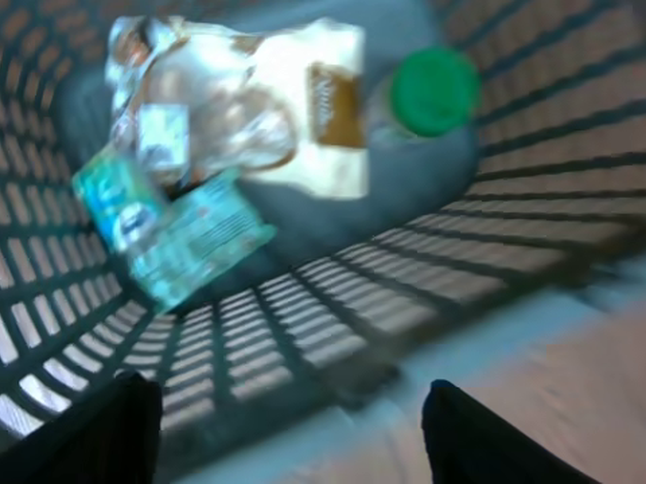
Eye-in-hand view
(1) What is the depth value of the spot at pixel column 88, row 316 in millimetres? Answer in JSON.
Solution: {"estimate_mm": 276}
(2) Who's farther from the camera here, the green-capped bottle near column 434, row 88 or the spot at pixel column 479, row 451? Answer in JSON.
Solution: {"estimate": "green-capped bottle near column 434, row 88"}
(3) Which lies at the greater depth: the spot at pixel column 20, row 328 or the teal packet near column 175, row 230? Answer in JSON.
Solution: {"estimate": "teal packet near column 175, row 230"}
